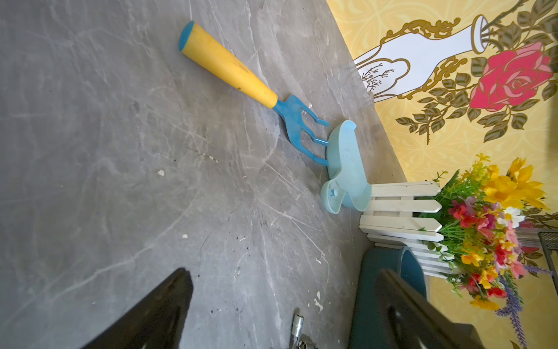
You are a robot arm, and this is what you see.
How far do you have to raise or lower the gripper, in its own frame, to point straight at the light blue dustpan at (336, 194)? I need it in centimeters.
Down by 5.1 centimetres

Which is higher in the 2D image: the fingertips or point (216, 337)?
The fingertips

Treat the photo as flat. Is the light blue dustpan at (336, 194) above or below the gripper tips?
Above

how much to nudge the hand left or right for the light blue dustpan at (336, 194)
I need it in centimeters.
Right by 7.1 centimetres

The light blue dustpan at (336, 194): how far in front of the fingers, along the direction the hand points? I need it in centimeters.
14.6 centimetres

